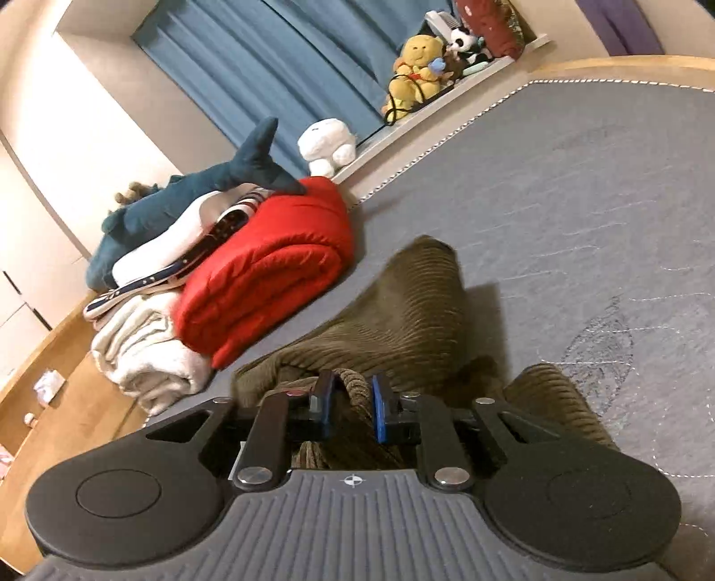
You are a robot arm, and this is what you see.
**Estimate the distance between the camera and the point at <377, 41>.**
1186 mm

**depth check: the point at <307, 61> beyond the point at <437, 195>? True or false?**
true

**Pick the farther one: the point at <286, 125> or the point at <417, 144>.**
the point at <286, 125>

**Is the point at <355, 118> set back farther from the camera than the point at <232, 322>? True or false?**
true

